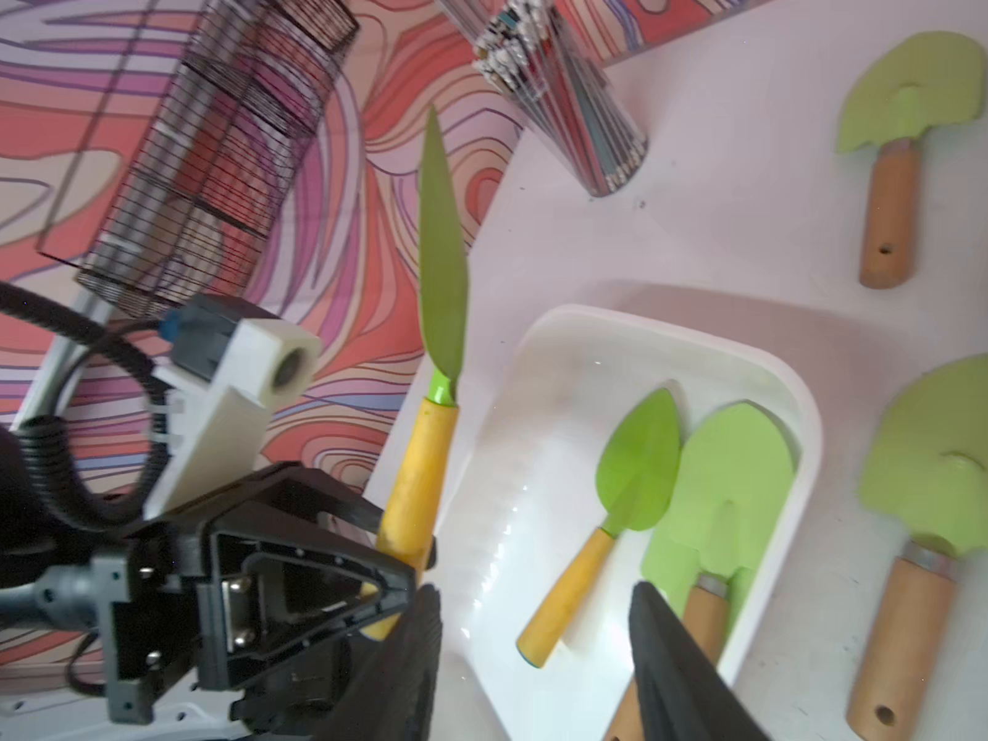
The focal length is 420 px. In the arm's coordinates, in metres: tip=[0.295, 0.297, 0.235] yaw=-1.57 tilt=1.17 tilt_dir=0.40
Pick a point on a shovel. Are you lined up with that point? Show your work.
Shovel: at (982, 443)
Where the gripper would land, going straight down: (752, 627)
Offset right in the picture ≈ 0.109 m
Offset up in the picture ≈ 0.073 m
Picture right, in the arm's axes = (cos(yaw), sin(yaw)) = (cos(-1.57), sin(-1.57)) = (0.001, -1.000)
Picture up, in the arm's axes = (-sin(yaw), cos(yaw)) = (1.000, 0.001)
Move = offset right * picture right + offset up * picture up = 0.109 * (0.001, -1.000) + 0.073 * (1.000, 0.001) = (0.073, -0.109) m
Target = tip + move = (0.295, 0.297) + (0.073, -0.109) = (0.368, 0.188) m
Length of the move = sqrt(0.073^2 + (-0.109)^2) = 0.131 m
Lined up (within 0.02 m)? 0.131 >= 0.02, so no
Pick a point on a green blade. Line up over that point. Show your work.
Green blade: at (921, 88)
Where the gripper would land, going straight down: (752, 627)
Offset right in the picture ≈ 0.164 m
Offset up in the picture ≈ 0.282 m
Picture right, in the arm's axes = (cos(yaw), sin(yaw)) = (cos(-1.57), sin(-1.57)) = (0.001, -1.000)
Picture up, in the arm's axes = (-sin(yaw), cos(yaw)) = (1.000, 0.001)
Move = offset right * picture right + offset up * picture up = 0.164 * (0.001, -1.000) + 0.282 * (1.000, 0.001) = (0.282, -0.164) m
Target = tip + move = (0.295, 0.297) + (0.282, -0.164) = (0.577, 0.133) m
Length of the move = sqrt(0.282^2 + (-0.164)^2) = 0.326 m
Lined up before moving (within 0.02 m)? 0.326 >= 0.02, so no
